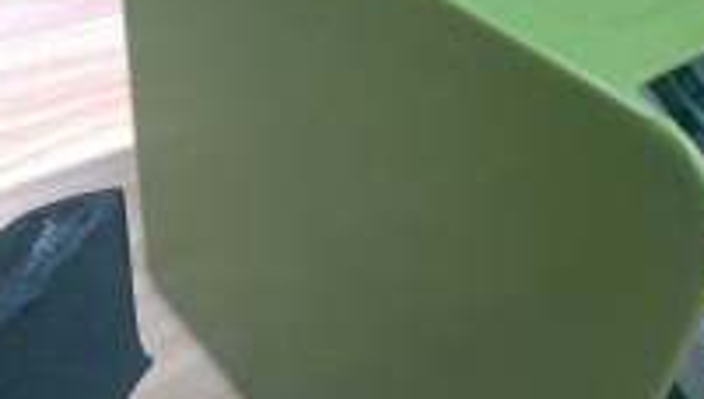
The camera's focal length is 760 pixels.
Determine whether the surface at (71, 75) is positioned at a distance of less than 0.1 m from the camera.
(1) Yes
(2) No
(2)
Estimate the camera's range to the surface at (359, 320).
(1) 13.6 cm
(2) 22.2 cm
(1)
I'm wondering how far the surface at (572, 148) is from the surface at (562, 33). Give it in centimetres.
1.5 cm
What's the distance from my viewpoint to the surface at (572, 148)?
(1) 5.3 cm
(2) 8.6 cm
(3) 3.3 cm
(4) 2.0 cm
(2)
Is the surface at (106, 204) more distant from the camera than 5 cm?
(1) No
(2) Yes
(2)
